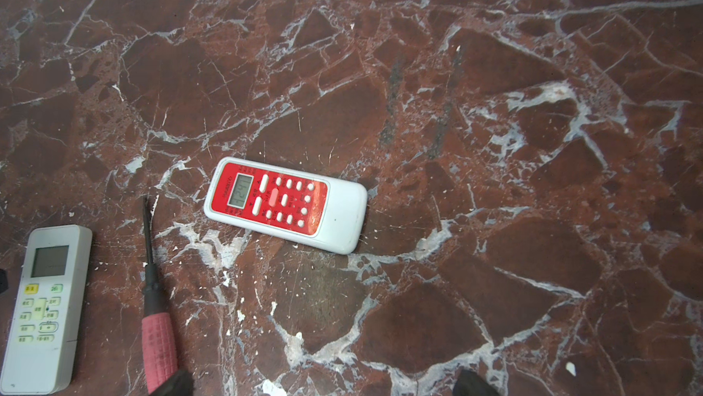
Input: In gripper-forward terms, how far away is the white remote control at (42,339) from the tips?
Output: 10 cm
Input: How far do the fingertips need to slide left or right to match up with the white remote control at (42,339)?
Output: 23 cm left
Input: From fingertips to the screwdriver, what's the distance?
Output: 17 cm
